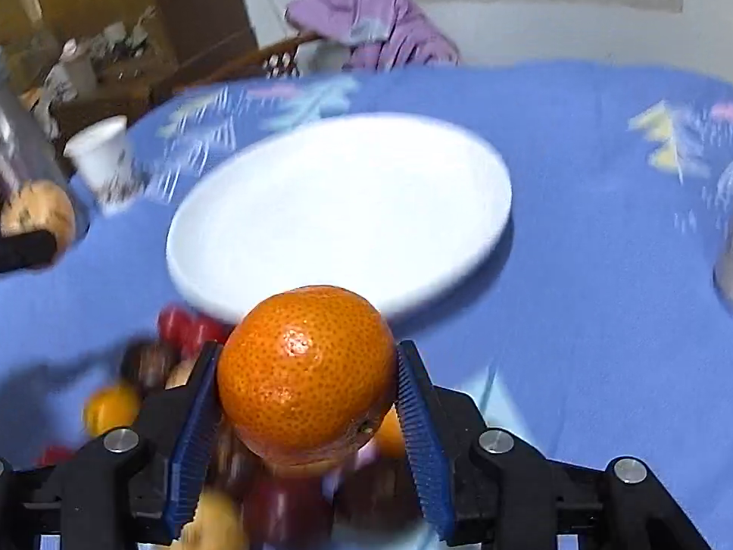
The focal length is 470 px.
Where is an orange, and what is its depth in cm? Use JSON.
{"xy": [306, 373], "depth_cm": 9.9}
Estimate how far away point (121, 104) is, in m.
1.179
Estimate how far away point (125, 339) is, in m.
0.318
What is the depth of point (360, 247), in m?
0.334
